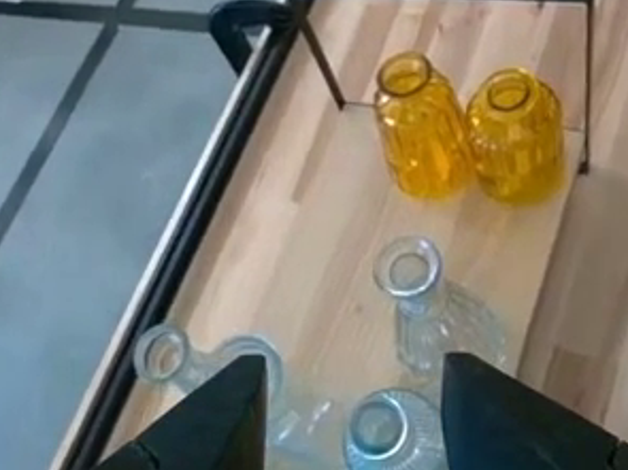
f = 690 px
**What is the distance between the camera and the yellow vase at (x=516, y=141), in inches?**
17.0 in

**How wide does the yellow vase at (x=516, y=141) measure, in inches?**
2.3 in

